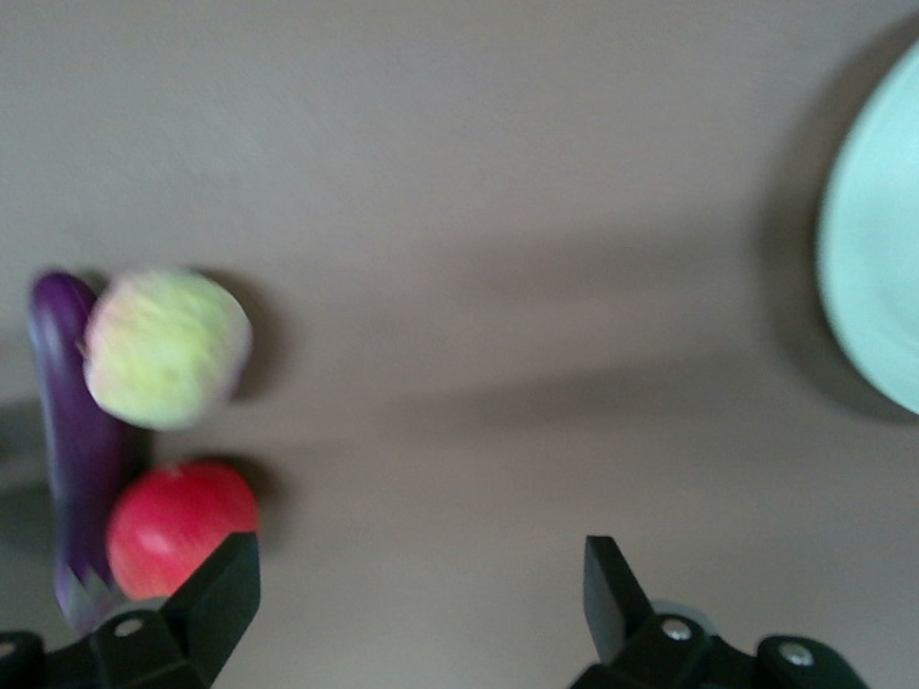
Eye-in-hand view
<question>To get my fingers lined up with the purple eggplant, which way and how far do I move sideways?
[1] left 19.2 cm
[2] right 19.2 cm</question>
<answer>[1]</answer>
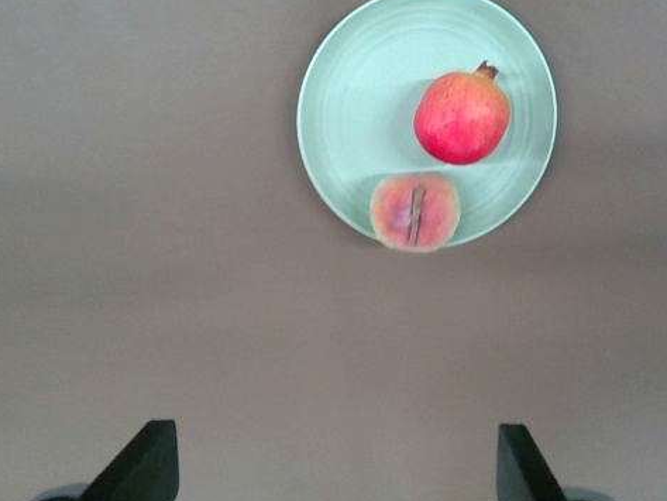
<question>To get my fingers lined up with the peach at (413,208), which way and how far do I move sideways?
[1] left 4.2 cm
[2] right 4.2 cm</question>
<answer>[2]</answer>
